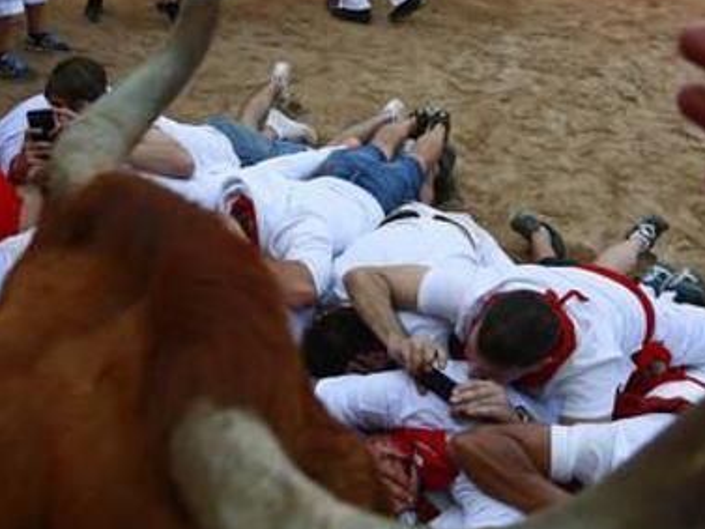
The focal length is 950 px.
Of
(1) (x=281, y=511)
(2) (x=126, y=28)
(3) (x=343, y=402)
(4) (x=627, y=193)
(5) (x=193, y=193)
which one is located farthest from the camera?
(2) (x=126, y=28)

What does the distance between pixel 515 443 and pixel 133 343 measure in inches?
101

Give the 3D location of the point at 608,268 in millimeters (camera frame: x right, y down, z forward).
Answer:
(1331, 10, 5270)

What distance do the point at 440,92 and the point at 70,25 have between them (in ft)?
11.8

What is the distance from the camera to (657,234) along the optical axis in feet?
20.6

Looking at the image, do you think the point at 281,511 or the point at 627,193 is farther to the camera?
the point at 627,193

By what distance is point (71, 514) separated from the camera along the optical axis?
131cm

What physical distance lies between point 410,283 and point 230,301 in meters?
3.10

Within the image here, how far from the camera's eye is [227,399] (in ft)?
4.25

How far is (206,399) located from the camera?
1.28m

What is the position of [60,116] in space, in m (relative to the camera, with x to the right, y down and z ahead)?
(-1.47, -0.74, 4.62)

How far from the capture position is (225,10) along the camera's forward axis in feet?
31.6

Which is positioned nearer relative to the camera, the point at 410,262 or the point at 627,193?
the point at 410,262

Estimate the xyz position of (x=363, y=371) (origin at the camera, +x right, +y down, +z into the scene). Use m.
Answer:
(0.04, 0.49, 4.50)

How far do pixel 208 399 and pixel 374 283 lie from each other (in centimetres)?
328

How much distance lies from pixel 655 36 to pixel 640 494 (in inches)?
419

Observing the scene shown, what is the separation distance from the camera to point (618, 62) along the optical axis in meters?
9.85

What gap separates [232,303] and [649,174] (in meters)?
6.60

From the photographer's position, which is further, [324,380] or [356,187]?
[356,187]

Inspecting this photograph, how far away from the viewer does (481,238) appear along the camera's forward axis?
5.19 meters

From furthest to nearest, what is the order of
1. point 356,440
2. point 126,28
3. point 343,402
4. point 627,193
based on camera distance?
point 126,28
point 627,193
point 343,402
point 356,440

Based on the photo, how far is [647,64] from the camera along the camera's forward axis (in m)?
9.88

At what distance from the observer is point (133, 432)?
134 centimetres
